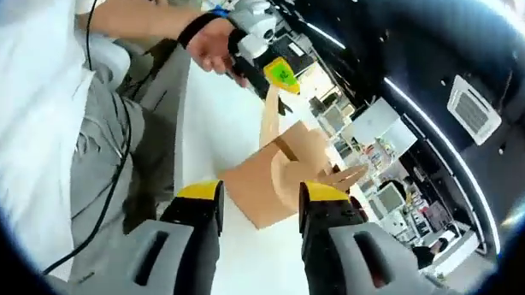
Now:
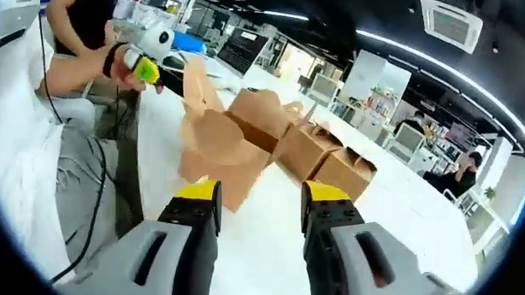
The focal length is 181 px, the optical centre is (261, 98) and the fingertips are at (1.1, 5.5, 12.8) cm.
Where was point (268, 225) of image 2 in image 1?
[281, 246]
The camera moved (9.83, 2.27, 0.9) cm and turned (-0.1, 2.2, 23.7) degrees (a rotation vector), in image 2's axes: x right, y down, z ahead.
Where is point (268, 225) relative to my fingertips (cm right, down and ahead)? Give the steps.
In image 1: (281, 246)
Lens distortion: too large to triangulate
Estimated depth ≈ 19.6 cm
Right of the camera ≈ 0.8 cm
Down from the camera ≈ 16.8 cm
Offset = (right, down, depth) − fingertips = (0.8, 16.8, 19.6) − (1.1, 5.5, 12.8) = (-0.3, 11.3, 6.8) cm
Would closing now pinch that exact spot? no
